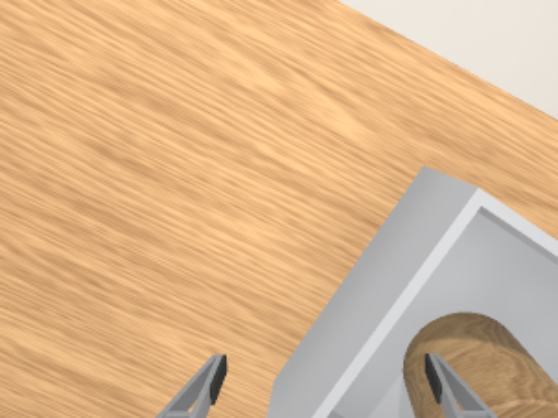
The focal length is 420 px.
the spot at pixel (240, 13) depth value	17.4 centimetres
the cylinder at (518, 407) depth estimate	12.2 centimetres
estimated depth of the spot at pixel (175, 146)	18.8 centimetres
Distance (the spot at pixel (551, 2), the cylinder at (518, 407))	15.3 centimetres
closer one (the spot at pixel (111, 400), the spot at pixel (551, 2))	the spot at pixel (551, 2)
